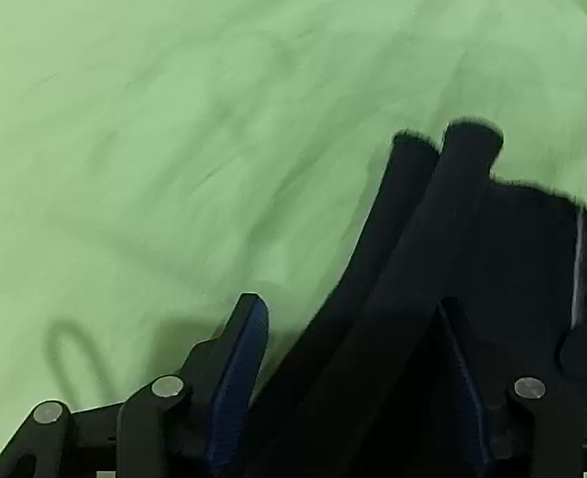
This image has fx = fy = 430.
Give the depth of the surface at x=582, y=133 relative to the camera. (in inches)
6.6 inches
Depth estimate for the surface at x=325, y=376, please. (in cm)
11.0 centimetres
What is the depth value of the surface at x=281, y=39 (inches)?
5.6 inches
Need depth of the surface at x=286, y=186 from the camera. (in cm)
13.1 centimetres
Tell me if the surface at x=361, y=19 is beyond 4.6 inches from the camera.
yes
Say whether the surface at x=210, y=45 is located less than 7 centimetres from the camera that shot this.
no
